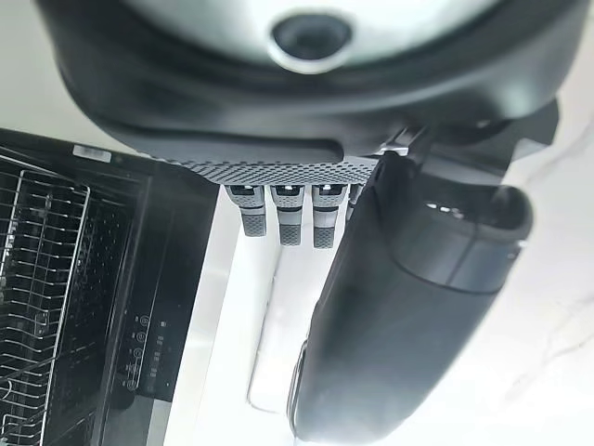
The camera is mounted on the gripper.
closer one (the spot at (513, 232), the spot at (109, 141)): The spot at (513, 232).
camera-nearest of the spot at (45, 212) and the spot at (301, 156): The spot at (301, 156).
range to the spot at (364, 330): 2.6 inches.
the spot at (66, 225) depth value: 15.8 inches.
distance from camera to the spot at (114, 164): 15.7 inches.
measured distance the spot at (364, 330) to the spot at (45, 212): 20.4 inches.
